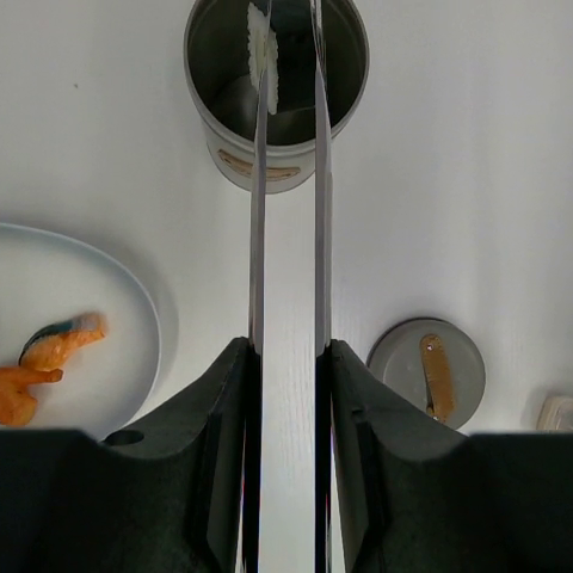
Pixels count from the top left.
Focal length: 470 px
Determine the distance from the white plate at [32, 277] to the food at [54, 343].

approx 2.3 inches

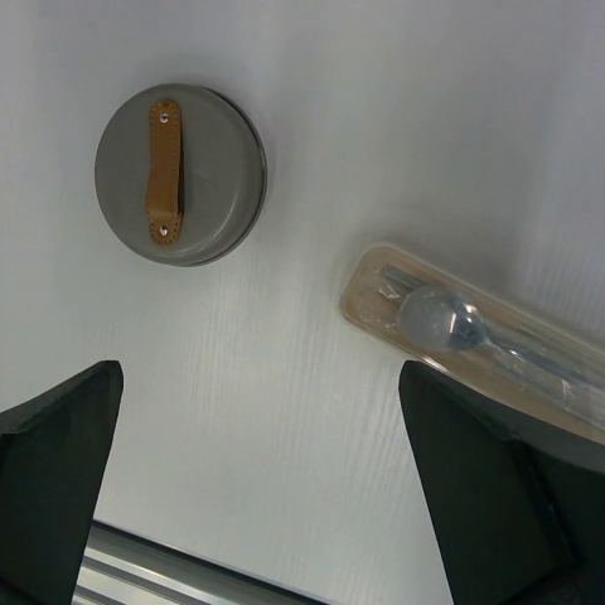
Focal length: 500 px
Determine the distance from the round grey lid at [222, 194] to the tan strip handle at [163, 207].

approx 1.4 inches

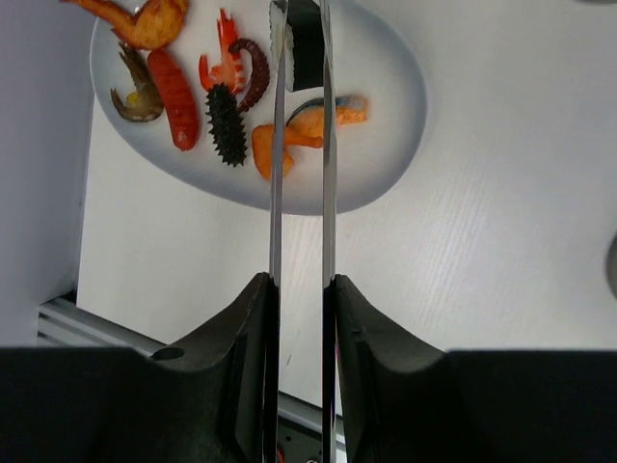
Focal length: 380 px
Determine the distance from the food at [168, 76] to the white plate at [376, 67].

approx 7.4 inches

